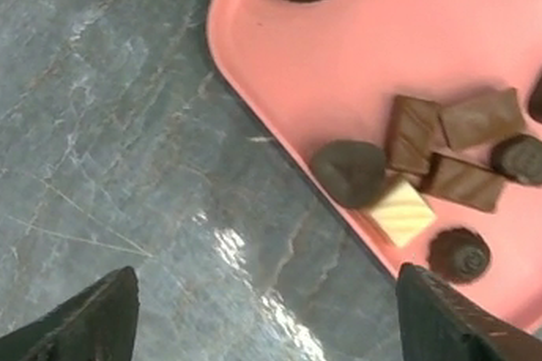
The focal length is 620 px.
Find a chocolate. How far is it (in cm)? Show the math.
Location: (490, 115)
Endpoints: (445, 130), (519, 109)
Span in pixels = sqrt((519 - 445)**2 + (130 - 109)**2) = 77 px
Actual span ~ 3.5 cm
Depth = focal length * actual span / span in pixels = 620 * 3.5 / 77 = 28.2 cm
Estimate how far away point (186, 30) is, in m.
0.291
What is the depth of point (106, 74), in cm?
29.4
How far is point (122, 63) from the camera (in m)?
0.293
